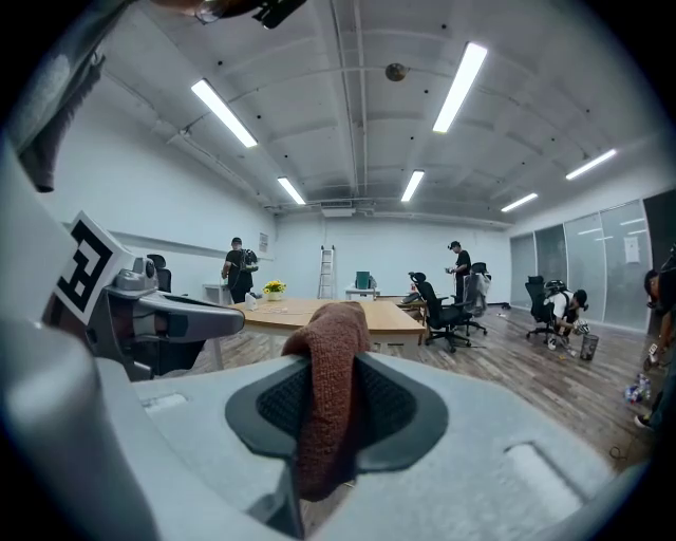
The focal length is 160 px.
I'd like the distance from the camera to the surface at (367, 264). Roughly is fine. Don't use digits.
Four hundred seventy centimetres.
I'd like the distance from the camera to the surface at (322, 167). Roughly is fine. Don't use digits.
Three hundred twenty-eight centimetres.
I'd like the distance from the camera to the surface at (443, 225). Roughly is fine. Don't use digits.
Four hundred forty-nine centimetres.
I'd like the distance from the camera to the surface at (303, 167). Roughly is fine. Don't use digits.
Three hundred twenty-four centimetres.
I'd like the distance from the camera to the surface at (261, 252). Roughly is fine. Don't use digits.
Four hundred fifty-two centimetres.
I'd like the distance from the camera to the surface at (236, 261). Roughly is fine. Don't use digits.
Two hundred seventy centimetres.
